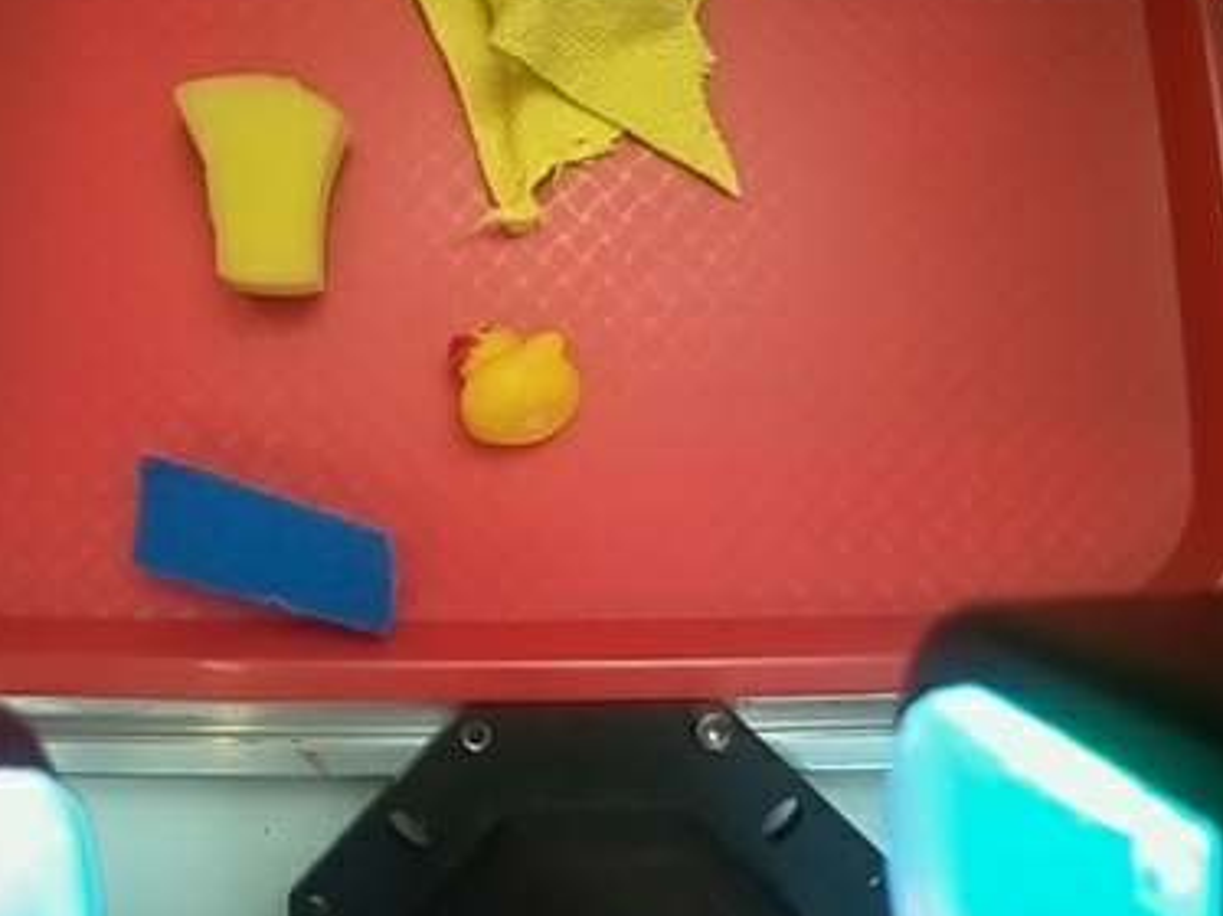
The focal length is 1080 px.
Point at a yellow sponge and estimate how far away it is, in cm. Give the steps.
Pixel: (266, 184)
Edge pixels: (261, 76), (261, 292)
Size in the image = 292 − 76 = 216 px
Real size ≈ 5.8 cm
Distance = focal length × real size ÷ size in the image = 1080 × 5.8 ÷ 216 = 29.0 cm
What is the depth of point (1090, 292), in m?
0.302
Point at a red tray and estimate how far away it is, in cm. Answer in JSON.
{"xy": [1142, 184], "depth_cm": 30.6}
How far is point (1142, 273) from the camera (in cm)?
30.2
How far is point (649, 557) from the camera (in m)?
0.290
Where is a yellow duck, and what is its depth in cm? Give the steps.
Pixel: (515, 387)
Edge pixels: (459, 387), (580, 387)
Size in the image = 580 − 459 = 121 px
Real size ≈ 3.2 cm
Distance = focal length × real size ÷ size in the image = 1080 × 3.2 ÷ 121 = 28.6 cm
